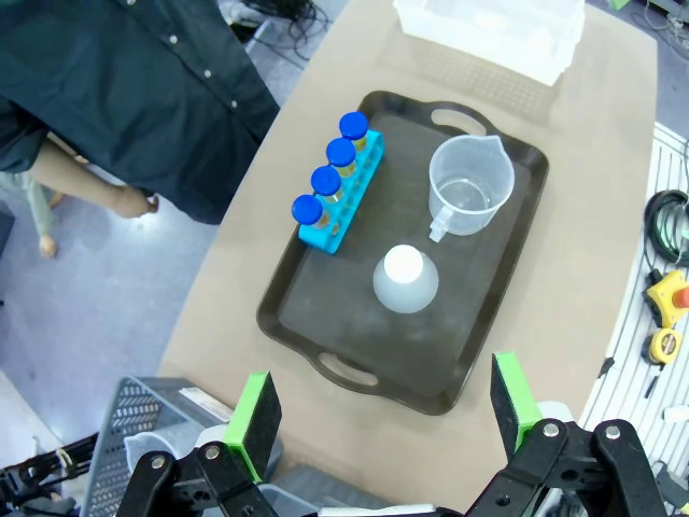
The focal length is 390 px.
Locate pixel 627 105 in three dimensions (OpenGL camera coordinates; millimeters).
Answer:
(477, 271, -501)

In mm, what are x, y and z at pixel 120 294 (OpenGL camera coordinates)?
(-1071, -141, -1638)

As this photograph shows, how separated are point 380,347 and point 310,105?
389 millimetres

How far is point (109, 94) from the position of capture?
0.447m

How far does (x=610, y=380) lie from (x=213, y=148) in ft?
2.735

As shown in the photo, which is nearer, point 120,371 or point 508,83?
point 508,83

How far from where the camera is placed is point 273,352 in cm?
53.4

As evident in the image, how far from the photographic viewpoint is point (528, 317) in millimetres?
484

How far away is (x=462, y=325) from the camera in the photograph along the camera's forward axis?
49.3 centimetres

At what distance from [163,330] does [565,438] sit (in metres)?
1.732

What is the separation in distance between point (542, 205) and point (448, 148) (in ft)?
0.607

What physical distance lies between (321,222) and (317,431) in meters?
0.283

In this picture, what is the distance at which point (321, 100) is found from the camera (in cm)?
58.9

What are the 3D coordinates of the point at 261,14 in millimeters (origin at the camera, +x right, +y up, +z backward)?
(-403, 1186, -1561)

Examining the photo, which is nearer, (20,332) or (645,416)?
(645,416)

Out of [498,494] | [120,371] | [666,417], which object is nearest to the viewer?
[498,494]

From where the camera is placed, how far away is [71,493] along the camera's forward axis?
145.3cm

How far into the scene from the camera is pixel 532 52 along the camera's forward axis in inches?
18.63

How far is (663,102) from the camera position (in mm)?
1314

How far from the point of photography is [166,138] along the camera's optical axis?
0.576 metres

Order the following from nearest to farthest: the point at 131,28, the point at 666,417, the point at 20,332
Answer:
the point at 131,28 → the point at 666,417 → the point at 20,332

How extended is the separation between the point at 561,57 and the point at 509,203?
24.1cm

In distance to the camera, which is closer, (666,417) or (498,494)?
(498,494)
